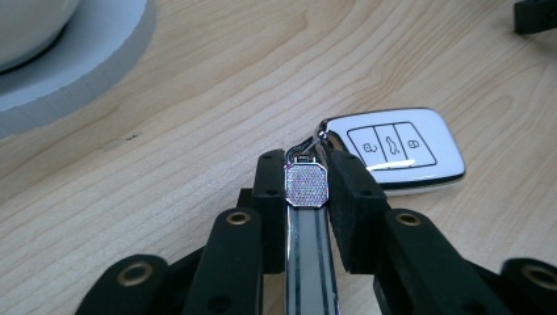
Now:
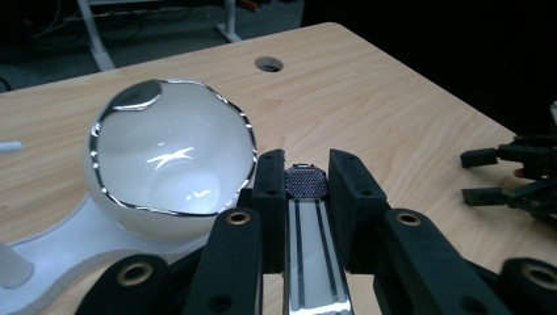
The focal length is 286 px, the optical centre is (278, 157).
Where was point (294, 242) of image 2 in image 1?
moved
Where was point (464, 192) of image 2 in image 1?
[520, 7]
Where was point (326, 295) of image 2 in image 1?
moved
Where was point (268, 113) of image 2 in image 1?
out of view
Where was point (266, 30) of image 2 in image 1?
out of view
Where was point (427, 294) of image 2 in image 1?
on the gripper
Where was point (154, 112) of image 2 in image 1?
out of view
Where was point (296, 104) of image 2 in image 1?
out of view
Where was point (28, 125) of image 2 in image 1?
out of view
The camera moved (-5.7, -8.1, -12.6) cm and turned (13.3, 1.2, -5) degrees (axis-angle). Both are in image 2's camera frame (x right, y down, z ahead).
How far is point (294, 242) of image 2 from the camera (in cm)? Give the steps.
Match in image 1: it moved, so can't triangulate
Depth: about 8.1 cm
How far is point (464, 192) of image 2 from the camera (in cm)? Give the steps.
Match in image 1: (520, 7)
Lens distortion: small
With the camera's turn undone = (520, 7) rotated by (-13.3, -1.2, 5) degrees = (500, 104)
Parallax in y = 104 - 192 = -88 px
Pixels from centre = 104 - 157 = -53 px
Depth = (focal length * move down - pixels from centre * move ahead) / parallax = (286 * (-8.1) - (-53) * (-12.6)) / (-88) = (-2316.6 - 667.8) / (-88) = -2984.4 / (-88) = 33.9 cm
